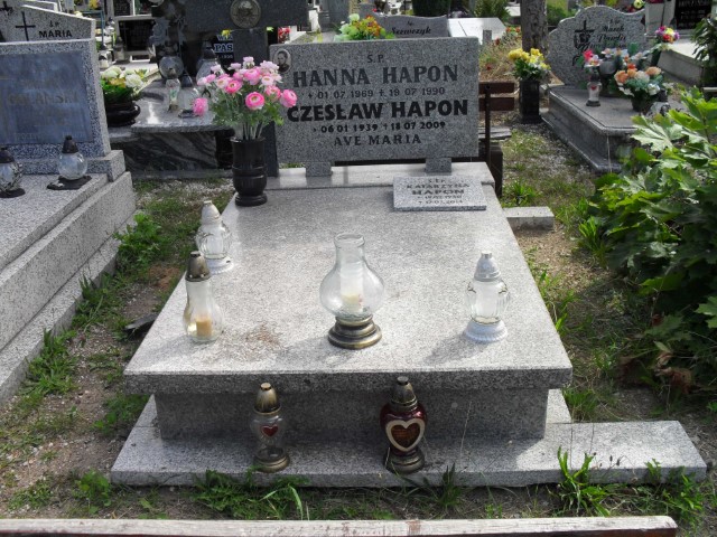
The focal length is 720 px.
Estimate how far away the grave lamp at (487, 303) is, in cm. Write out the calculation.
Endpoints: (489, 252), (485, 343)
True span ≈ 26.4 cm
Span in pixels = √((489 − 485)² + (343 − 252)²) = 91 px
Distance = focal length × true span ÷ span in pixels = 720 × 26.4 ÷ 91 = 208.9 cm
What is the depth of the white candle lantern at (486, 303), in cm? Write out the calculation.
Endpoints: (489, 252), (485, 343)
True span ≈ 26.4 cm
Span in pixels = √((489 − 485)² + (343 − 252)²) = 91 px
Distance = focal length × true span ÷ span in pixels = 720 × 26.4 ÷ 91 = 208.9 cm
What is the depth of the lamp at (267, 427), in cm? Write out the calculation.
Endpoints: (264, 382), (272, 473)
True span ≈ 24.8 cm
Span in pixels = √((272 − 264)² + (473 − 382)²) = 91 px
Distance = focal length × true span ÷ span in pixels = 720 × 24.8 ÷ 91 = 196.2 cm
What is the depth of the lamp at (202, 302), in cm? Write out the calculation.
Endpoints: (191, 251), (206, 343)
True span ≈ 27.3 cm
Span in pixels = √((206 − 191)² + (343 − 251)²) = 93 px
Distance = focal length × true span ÷ span in pixels = 720 × 27.3 ÷ 93 = 211.4 cm
